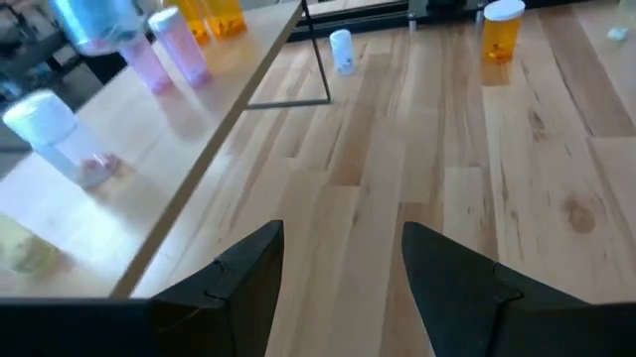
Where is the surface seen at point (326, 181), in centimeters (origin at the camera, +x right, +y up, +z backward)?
(0.7, -0.1, -37.4)

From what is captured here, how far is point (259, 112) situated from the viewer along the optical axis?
1.679 ft

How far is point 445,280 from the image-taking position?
7.9 centimetres

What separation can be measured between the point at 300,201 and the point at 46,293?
23.3 centimetres

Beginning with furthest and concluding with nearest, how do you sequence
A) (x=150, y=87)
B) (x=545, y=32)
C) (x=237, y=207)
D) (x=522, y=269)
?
1. (x=545, y=32)
2. (x=237, y=207)
3. (x=150, y=87)
4. (x=522, y=269)

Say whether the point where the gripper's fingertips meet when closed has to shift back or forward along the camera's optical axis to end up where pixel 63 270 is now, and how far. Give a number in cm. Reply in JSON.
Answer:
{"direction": "forward", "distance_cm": 7.1}

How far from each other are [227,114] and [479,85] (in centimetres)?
33.5

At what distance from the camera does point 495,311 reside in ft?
0.201

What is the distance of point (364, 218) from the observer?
1.071ft

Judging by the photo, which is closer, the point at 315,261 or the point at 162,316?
the point at 162,316

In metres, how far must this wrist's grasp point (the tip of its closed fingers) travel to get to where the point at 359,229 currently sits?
0.214

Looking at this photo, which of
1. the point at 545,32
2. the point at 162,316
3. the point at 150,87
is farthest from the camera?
the point at 545,32

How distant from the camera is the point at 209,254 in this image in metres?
0.348

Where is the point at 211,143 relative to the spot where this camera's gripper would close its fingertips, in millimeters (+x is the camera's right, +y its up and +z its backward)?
(-88, 46, -122)

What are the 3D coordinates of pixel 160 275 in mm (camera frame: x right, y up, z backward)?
(-172, -102, -345)

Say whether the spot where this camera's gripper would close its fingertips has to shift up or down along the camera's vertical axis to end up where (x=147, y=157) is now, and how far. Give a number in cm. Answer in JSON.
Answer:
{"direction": "up", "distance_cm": 3.7}

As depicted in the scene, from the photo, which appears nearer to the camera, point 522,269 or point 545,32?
point 522,269

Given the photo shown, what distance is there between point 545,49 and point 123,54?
50.7cm

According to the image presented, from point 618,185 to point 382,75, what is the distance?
31.7cm

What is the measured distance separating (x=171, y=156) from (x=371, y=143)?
0.788 feet

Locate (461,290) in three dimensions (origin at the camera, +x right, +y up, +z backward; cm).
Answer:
(3.2, -2.5, -7.2)

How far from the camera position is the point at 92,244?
7.44 inches

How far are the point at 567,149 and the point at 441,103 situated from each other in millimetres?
148

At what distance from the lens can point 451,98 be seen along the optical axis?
414mm

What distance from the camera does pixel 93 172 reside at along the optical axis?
224mm

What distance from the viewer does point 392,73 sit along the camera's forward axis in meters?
0.489

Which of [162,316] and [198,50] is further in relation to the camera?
[198,50]
